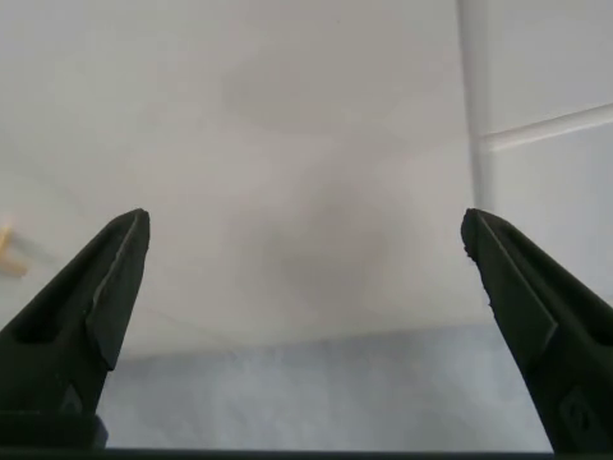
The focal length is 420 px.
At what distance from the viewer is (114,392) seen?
3.042 feet

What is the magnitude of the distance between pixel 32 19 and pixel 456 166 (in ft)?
0.793

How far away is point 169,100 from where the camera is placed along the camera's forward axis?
0.208m

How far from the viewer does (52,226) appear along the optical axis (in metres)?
0.308

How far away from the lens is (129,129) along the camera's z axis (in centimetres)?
22.4

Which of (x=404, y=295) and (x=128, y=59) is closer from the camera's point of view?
(x=128, y=59)

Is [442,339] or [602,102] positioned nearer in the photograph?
[602,102]

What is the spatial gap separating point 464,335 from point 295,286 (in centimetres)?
39.1

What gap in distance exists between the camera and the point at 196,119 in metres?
0.221

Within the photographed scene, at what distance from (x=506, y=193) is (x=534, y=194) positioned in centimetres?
2.1

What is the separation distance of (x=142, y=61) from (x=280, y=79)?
6.5cm

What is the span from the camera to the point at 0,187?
0.858ft

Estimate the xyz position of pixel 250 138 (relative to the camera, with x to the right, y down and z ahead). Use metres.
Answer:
(-0.032, -0.052, 0.238)

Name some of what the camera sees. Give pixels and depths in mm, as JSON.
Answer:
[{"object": "door panel", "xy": [293, 152], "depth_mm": 251}]

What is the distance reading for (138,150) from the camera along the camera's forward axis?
0.240 metres

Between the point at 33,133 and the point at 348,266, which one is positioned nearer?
the point at 33,133

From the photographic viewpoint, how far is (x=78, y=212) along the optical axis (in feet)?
0.966

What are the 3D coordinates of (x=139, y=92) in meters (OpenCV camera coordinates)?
(-0.083, -0.068, 0.202)
